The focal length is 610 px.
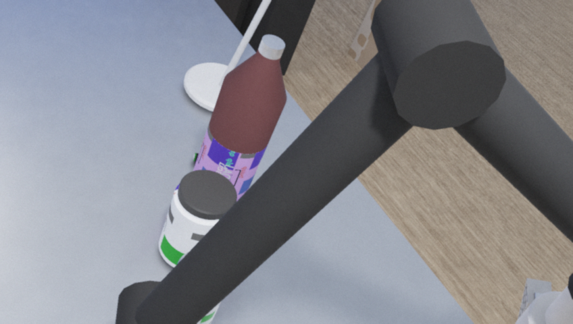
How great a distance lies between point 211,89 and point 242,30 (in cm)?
153.6

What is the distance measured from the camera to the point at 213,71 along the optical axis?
3.819 ft

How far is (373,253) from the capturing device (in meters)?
0.997

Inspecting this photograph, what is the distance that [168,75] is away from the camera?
113.9cm

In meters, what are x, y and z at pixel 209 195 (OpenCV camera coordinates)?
(-0.099, 0.043, 0.788)

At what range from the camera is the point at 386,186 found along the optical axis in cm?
246.8

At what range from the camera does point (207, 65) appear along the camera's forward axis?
117.1 centimetres

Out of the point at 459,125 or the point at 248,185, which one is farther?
the point at 248,185

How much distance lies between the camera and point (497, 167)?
0.425m

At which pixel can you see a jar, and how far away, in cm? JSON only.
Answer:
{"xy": [194, 212], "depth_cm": 76.8}

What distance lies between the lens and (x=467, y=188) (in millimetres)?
2638

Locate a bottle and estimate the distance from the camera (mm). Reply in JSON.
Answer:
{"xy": [245, 116], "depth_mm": 783}

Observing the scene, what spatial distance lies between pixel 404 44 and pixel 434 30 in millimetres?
19

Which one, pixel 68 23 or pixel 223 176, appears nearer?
pixel 223 176

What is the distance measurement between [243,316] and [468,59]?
582mm

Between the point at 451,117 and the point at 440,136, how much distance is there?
8.367 ft

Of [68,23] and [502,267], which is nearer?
[68,23]

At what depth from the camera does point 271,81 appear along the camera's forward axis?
770 millimetres

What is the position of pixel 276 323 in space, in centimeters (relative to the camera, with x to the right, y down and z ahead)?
(-1.4, 22.4, 84.4)
